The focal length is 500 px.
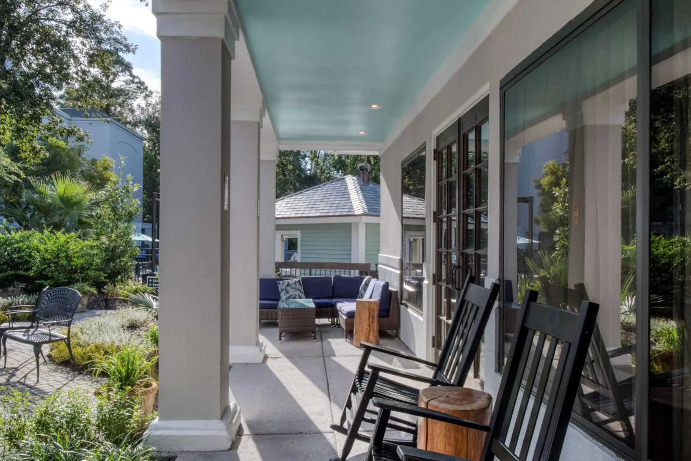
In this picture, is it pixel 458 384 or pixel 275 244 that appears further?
pixel 275 244

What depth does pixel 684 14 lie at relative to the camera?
1.71 m

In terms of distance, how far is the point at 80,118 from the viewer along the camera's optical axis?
22829 millimetres

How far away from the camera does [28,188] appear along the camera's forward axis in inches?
734

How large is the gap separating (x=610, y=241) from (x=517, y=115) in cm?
126

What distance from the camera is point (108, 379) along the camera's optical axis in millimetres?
4236

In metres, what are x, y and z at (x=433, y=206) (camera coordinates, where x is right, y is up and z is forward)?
(0.91, 0.25, 5.29)

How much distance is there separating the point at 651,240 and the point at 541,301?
1.00 m

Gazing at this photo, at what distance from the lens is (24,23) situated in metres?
11.0

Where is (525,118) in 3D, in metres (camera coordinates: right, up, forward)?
(1.07, 0.66, 3.03)

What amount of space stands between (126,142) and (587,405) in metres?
25.4

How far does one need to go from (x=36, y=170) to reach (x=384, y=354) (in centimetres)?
1920

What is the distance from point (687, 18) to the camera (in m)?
1.69

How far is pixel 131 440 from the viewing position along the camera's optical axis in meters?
3.06

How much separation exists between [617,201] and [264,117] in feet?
15.2

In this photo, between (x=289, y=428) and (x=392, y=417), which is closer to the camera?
(x=392, y=417)

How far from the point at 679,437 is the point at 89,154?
80.7 ft

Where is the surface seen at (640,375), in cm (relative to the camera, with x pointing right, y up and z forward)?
(107, -53, 187)

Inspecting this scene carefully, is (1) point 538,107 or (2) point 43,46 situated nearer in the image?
(1) point 538,107

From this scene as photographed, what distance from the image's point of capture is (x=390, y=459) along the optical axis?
2.13 meters

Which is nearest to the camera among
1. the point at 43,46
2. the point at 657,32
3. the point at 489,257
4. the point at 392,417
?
the point at 657,32

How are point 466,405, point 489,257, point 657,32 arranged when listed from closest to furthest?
point 657,32 < point 466,405 < point 489,257

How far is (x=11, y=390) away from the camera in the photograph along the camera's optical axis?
356 centimetres
